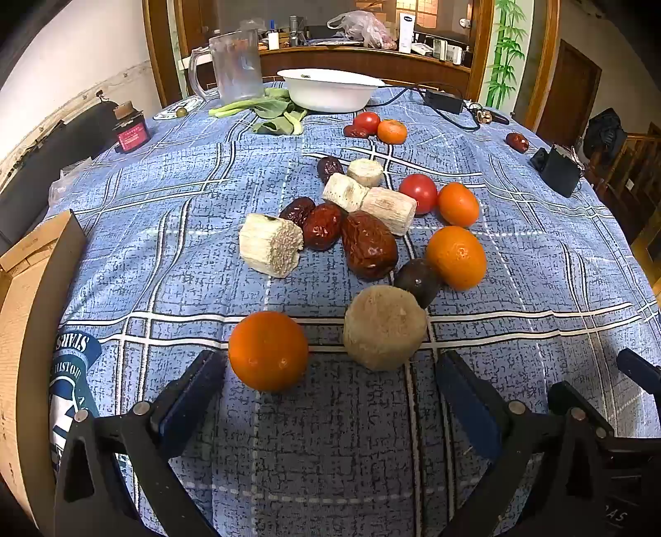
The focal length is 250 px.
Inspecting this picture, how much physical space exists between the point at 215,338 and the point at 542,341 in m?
0.189

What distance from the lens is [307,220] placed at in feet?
0.478

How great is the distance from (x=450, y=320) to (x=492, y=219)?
0.329 ft

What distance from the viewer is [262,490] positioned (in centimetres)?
7.6

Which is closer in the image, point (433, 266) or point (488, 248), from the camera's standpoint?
point (433, 266)

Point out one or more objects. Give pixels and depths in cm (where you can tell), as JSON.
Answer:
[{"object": "cardboard box", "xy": [21, 331]}, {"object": "round beige chunk", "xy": [384, 326], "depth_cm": 9.2}, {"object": "clear pitcher", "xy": [236, 66]}, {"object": "dark plum", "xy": [417, 281], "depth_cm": 11.7}, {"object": "blue plaid tablecloth", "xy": [174, 256], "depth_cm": 15.1}, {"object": "tomato", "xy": [418, 192], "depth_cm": 15.7}]

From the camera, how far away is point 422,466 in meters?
0.082

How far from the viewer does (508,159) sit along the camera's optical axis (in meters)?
0.252

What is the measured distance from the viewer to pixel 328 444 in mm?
91

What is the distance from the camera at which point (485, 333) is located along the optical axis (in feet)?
0.390

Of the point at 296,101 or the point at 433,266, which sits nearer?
the point at 433,266

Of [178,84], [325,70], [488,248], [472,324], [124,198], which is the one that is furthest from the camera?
[178,84]

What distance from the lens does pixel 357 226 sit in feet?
0.442

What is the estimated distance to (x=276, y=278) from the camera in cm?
14.0

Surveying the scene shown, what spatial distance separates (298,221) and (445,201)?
10.0 cm

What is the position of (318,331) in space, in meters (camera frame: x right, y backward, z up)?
(-0.005, -0.122, -0.026)

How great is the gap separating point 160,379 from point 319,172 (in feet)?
0.581

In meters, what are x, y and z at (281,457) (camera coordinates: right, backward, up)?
(-0.020, -0.087, -0.075)
